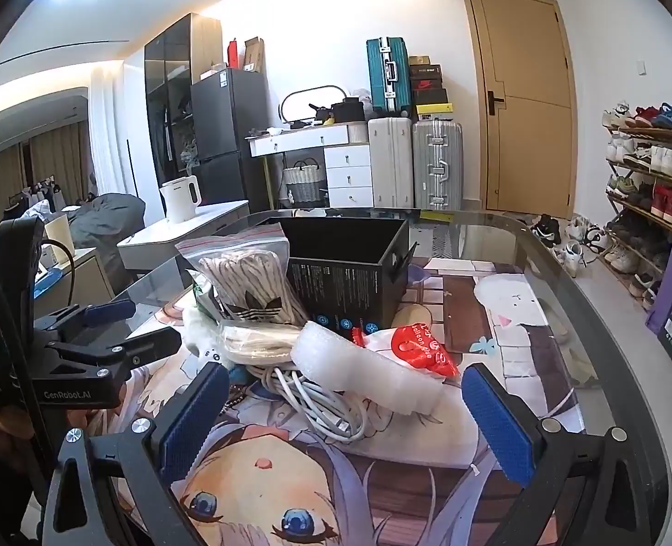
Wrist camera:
### Compare the depth of pixel (390, 268) and pixel (324, 479); which is closer to the camera?
Pixel (324, 479).

### Compare the depth of pixel (430, 296) and pixel (217, 182); which is closer to the camera?
Pixel (430, 296).

### Compare the depth of pixel (392, 109) and pixel (261, 409); which is closer to the camera?
Pixel (261, 409).

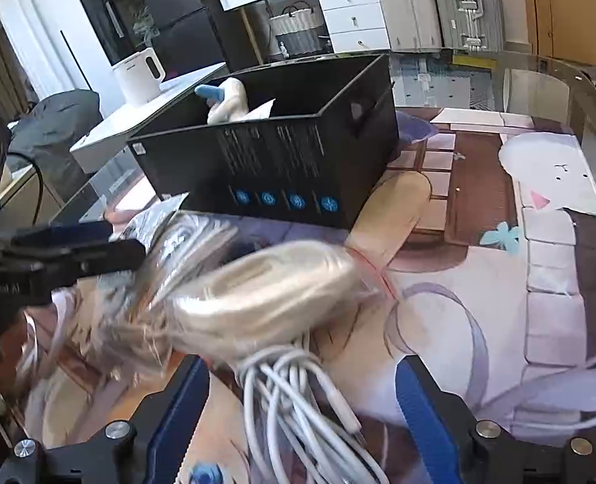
### Compare the depth of pixel (99, 31) and pixel (496, 183); which is closer to the camera?
Pixel (496, 183).

### Compare the depth of pixel (65, 363) and pixel (472, 39); which is closer to the camera?
Pixel (65, 363).

### Compare the depth of pixel (118, 96) and pixel (155, 86); which is closer to the camera?
Pixel (155, 86).

